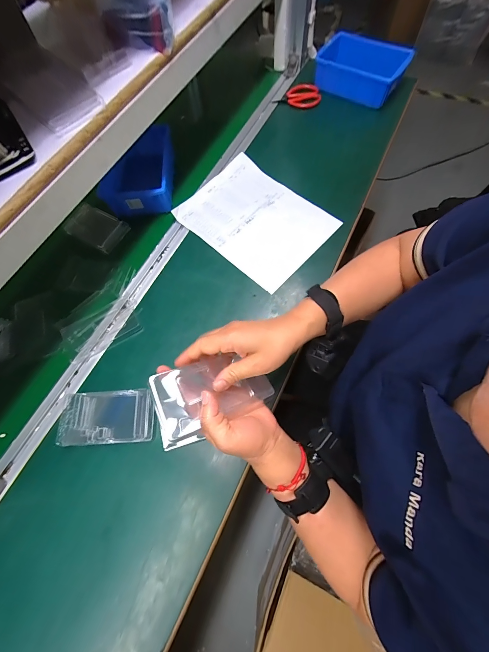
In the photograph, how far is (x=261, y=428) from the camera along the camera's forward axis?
0.300 m

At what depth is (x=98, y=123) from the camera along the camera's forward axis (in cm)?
33.7

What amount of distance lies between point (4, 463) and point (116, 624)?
26.8 cm

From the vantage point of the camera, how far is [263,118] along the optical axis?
0.711 metres

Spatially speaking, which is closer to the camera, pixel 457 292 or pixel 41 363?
pixel 457 292

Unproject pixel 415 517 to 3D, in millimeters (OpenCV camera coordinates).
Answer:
(137, 154, 216)

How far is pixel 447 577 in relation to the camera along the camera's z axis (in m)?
0.188

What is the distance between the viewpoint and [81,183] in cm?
47.7

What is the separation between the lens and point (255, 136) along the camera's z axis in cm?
76.8

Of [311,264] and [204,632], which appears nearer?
[311,264]

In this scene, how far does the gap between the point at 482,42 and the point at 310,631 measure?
3.093m

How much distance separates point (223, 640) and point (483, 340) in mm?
1232

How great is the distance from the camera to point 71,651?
0.323 m

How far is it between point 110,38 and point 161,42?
2.77 inches

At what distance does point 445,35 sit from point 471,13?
127 millimetres

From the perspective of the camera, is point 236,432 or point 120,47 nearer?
point 236,432

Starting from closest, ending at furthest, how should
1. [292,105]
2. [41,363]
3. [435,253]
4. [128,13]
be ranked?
1. [435,253]
2. [128,13]
3. [41,363]
4. [292,105]

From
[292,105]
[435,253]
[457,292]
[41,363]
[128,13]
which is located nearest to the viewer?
[457,292]

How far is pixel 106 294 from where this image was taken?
0.491 meters

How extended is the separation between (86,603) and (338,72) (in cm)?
108.8

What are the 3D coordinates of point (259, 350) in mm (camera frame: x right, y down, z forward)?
(16, 27, 294)

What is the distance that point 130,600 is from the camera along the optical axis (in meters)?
0.339

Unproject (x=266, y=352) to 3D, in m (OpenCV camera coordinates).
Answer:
(0.024, 0.029, 0.294)
